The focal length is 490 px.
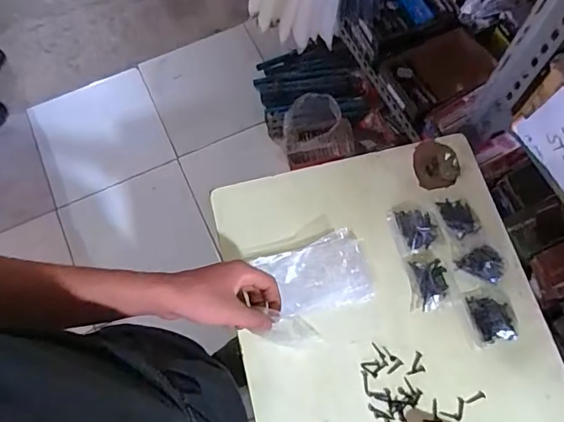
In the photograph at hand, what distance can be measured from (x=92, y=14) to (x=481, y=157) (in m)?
1.46

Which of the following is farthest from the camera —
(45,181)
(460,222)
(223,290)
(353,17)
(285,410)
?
(45,181)

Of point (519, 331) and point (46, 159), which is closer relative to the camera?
point (519, 331)

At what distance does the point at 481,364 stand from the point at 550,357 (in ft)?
0.30

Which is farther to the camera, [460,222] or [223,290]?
[460,222]

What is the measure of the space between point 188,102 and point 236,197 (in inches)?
41.86

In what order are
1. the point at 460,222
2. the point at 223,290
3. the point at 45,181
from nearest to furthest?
the point at 223,290
the point at 460,222
the point at 45,181

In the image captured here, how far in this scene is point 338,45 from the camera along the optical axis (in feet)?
5.32

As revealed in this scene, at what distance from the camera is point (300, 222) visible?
71.4 cm

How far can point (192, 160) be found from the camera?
5.130 ft

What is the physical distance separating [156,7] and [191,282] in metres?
1.52

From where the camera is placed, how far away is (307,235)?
27.55 inches

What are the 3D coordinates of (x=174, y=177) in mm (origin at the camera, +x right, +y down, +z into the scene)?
(-340, -105, 1553)

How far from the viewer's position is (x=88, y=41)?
1.77 metres

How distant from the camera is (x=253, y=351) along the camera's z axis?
2.105ft

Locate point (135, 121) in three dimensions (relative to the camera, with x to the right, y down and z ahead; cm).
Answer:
(-50.0, -30.7, 167.7)

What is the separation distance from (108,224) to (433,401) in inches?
47.54

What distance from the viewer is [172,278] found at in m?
0.50

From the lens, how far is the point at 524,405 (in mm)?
610

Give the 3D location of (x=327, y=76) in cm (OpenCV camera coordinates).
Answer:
(15.4, -45.0, 164.5)

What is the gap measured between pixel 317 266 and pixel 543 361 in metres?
0.31

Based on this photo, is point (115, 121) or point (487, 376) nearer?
point (487, 376)

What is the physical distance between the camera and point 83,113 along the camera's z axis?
1651 millimetres
